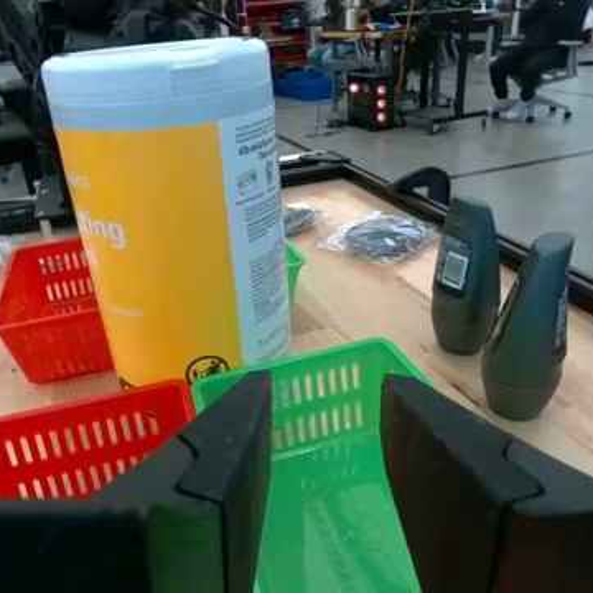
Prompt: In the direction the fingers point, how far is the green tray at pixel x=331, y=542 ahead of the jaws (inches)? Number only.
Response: 3.9

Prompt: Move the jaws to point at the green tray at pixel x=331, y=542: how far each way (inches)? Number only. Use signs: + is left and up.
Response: [-0.6, -5.5]

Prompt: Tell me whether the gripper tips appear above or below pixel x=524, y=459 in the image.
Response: above

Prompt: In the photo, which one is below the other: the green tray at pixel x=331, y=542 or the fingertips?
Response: the green tray at pixel x=331, y=542

